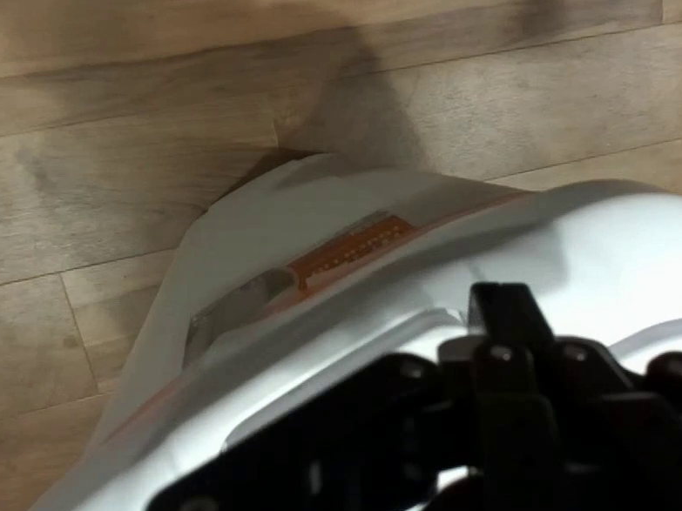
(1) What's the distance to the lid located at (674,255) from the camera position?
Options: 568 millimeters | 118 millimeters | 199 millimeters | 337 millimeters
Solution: 199 millimeters
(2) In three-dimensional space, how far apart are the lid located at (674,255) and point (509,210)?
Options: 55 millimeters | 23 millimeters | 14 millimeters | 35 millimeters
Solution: 55 millimeters
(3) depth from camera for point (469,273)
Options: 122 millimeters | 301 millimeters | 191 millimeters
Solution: 191 millimeters
